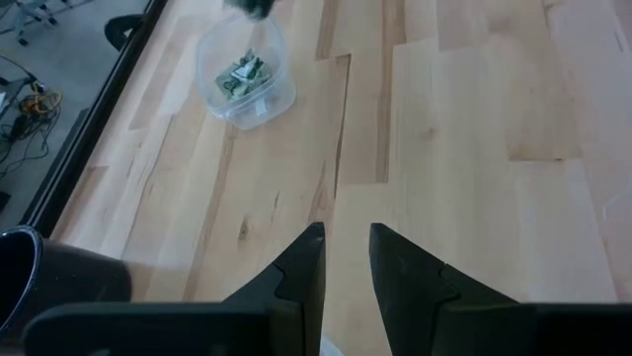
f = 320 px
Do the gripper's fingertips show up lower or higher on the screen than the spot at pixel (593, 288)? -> Higher.
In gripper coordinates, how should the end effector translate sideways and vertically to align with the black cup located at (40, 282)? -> Left 0.212 meters; down 0.092 meters.
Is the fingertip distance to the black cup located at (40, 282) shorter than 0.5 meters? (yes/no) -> Yes.
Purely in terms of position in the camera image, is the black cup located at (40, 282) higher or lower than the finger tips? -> Lower.
